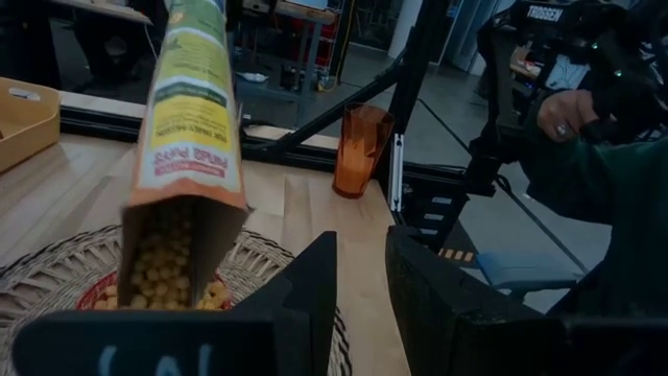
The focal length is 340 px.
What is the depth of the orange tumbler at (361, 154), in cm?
60.5
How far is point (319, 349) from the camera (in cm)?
6.9
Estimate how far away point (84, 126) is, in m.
0.589
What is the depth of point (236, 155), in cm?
20.0
